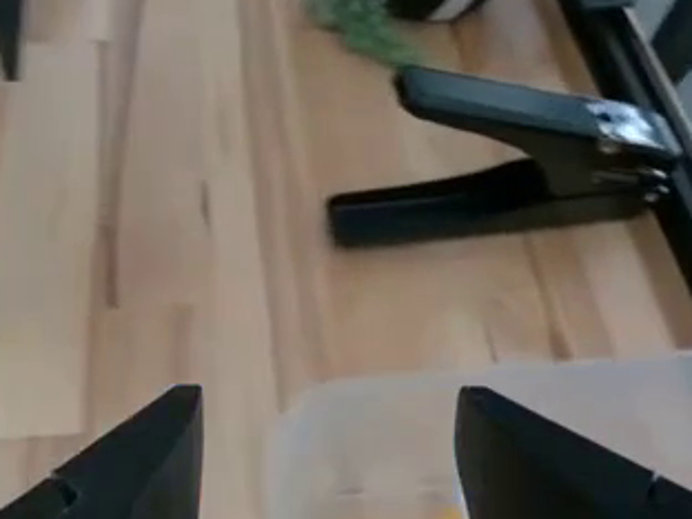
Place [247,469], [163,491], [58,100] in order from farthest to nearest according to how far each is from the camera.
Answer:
1. [58,100]
2. [247,469]
3. [163,491]

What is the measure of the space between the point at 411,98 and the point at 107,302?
0.138 metres

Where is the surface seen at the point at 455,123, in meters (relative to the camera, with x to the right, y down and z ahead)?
(0.037, -0.046, 0.253)

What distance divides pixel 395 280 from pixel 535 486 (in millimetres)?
220

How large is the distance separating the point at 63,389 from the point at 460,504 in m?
0.149

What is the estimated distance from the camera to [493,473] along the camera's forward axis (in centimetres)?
9.3

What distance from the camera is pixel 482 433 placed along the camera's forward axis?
96 mm

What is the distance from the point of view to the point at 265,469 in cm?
25.0

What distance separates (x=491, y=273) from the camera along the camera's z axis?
0.311 metres

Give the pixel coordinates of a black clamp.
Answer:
[520,167]

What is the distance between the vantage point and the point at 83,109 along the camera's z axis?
32.8 centimetres

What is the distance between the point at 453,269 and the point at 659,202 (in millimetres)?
101

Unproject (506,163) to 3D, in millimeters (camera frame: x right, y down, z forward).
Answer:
(68, -41, 319)

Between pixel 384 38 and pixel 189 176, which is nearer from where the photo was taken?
pixel 189 176

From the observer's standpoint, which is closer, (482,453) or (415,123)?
(482,453)

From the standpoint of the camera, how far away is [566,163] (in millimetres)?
290

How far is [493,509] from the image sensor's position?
93mm

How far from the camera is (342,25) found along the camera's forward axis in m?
0.374
